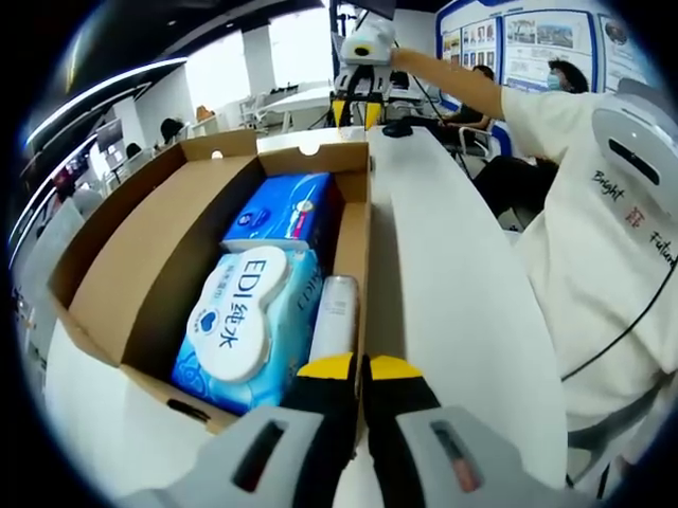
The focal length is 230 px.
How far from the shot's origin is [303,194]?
0.234m

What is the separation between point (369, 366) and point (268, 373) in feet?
0.201

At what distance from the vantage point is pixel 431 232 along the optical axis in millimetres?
272

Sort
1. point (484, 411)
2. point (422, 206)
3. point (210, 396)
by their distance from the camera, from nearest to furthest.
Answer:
1. point (210, 396)
2. point (484, 411)
3. point (422, 206)

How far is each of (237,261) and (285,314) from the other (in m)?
0.067

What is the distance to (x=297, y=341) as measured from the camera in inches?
5.56

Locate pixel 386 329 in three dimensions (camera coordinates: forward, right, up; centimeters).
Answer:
(18.8, 2.8, -6.4)

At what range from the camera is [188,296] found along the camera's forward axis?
5.97 inches

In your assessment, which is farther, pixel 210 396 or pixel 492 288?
pixel 492 288

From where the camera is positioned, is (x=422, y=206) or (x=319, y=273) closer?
(x=319, y=273)

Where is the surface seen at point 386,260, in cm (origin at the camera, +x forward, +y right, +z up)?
(24.3, 3.5, -0.3)

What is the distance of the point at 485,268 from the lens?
22.7 centimetres

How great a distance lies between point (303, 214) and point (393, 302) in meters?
0.121

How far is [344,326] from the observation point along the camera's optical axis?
0.513ft

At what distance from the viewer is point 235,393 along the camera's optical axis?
101mm

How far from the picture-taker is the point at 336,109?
0.987 ft

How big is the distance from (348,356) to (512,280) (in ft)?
0.712

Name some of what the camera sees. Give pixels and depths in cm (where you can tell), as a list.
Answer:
- shoe box (127, 254)
- small white bottle (335, 312): 16.4 cm
- wet wipes pack (249, 318): 12.8 cm
- blue tissue pack (286, 206): 21.8 cm
- white table (445, 275): 22.4 cm
